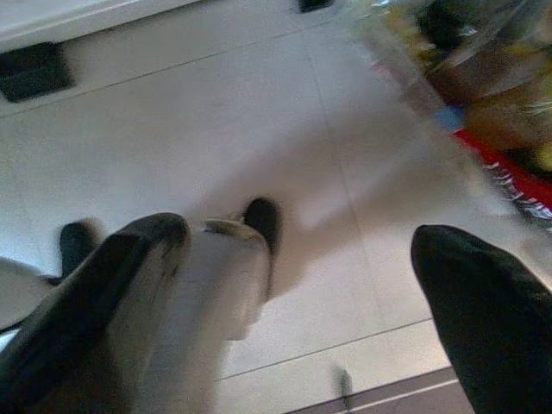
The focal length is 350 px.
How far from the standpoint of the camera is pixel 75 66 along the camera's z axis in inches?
24.08

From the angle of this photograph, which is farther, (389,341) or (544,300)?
(389,341)

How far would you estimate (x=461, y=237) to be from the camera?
84mm

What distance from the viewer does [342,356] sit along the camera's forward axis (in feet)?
2.143

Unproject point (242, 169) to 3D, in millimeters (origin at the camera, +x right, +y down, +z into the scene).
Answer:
(-60, -62, 635)

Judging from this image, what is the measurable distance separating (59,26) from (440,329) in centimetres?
71.0

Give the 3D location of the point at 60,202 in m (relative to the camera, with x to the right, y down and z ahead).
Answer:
(-0.400, -0.003, 0.643)

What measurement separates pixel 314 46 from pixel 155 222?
59.9cm

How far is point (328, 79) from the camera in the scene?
24.17 inches

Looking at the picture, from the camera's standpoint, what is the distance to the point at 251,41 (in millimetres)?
612

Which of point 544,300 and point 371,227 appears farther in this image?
point 371,227

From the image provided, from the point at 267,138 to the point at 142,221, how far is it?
1.813ft

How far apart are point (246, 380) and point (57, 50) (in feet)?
2.261

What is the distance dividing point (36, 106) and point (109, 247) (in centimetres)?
70.4

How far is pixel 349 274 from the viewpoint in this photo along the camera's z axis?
64.0 centimetres

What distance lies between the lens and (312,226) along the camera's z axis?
63.6 cm

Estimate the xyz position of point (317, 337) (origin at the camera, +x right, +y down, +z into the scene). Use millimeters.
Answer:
(79, 251, 651)

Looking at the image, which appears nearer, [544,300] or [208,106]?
[544,300]

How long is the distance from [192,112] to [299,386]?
0.551 metres

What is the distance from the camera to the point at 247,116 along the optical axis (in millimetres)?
627

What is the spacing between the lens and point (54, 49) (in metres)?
0.596
